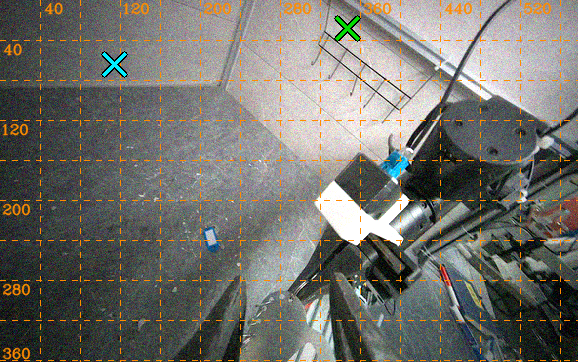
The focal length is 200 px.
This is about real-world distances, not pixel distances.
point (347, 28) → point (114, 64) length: 679 mm
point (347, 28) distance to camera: 637 mm
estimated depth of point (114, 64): 543 mm
